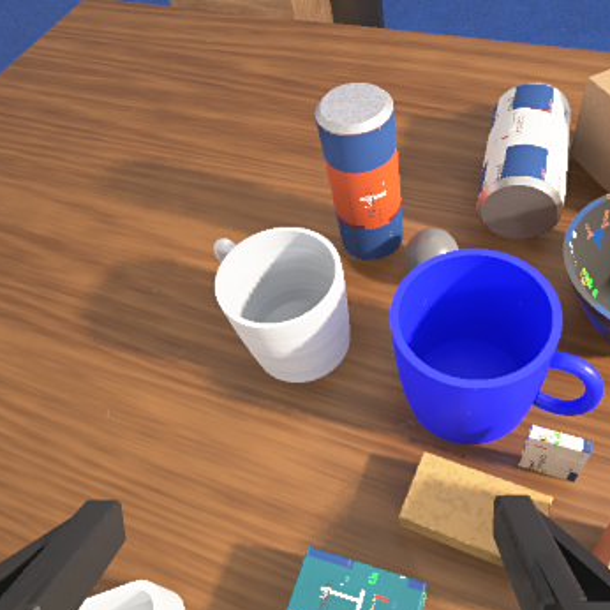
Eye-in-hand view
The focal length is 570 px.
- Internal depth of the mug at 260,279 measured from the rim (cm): 7.5
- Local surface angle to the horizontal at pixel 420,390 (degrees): 88
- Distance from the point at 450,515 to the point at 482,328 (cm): 13.9
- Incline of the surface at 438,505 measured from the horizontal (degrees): 0
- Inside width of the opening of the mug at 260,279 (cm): 7.8
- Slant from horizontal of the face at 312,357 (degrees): 86
